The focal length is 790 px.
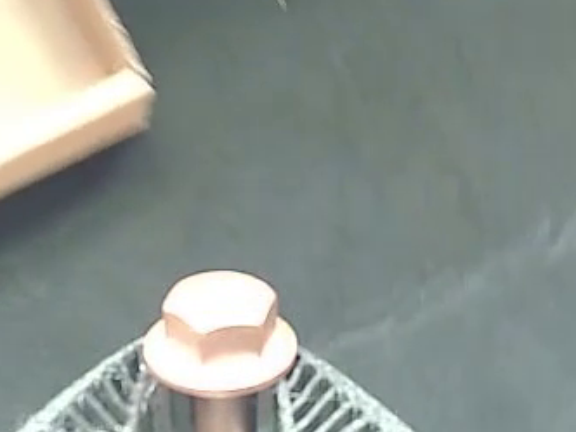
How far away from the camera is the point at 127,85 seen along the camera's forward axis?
0.244m

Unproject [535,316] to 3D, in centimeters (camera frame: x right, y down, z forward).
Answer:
(9.7, 3.9, 30.7)

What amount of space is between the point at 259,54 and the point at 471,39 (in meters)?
0.090

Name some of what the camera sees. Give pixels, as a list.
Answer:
- bolt (217,333)

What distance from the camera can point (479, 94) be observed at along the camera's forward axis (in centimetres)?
32.2

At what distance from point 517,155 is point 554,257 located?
0.044 metres

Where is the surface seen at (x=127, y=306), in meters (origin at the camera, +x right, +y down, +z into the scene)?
(-0.055, 0.031, 0.270)

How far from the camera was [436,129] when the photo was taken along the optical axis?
31.4cm

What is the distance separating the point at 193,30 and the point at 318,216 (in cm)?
8.3

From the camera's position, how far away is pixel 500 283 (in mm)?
307

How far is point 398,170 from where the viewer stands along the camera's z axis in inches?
12.06

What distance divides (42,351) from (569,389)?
0.197 m

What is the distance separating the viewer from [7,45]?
0.277 meters

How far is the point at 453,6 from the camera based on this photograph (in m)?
0.327

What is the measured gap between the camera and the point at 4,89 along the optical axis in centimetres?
27.3
